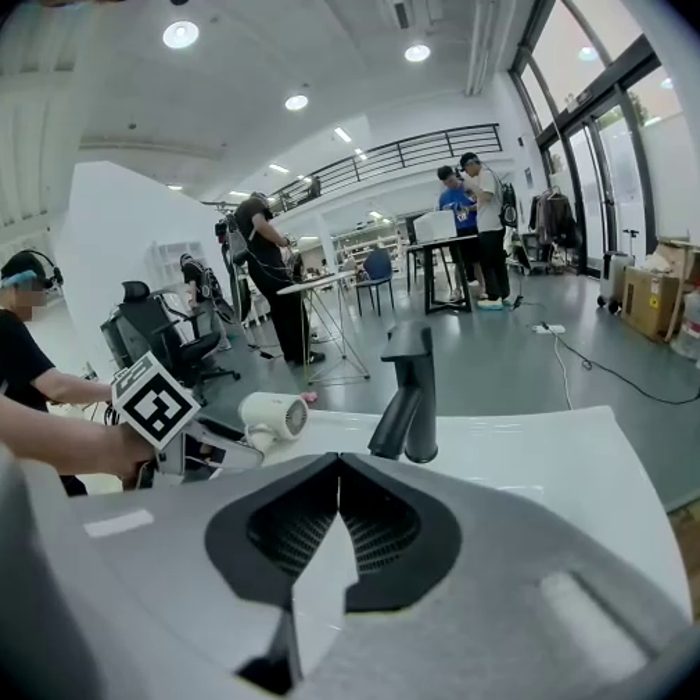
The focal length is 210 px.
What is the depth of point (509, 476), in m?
0.182
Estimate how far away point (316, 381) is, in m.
1.418
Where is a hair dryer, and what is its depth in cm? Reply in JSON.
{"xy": [273, 413], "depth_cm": 31.2}
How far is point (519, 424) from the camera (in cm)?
22.7
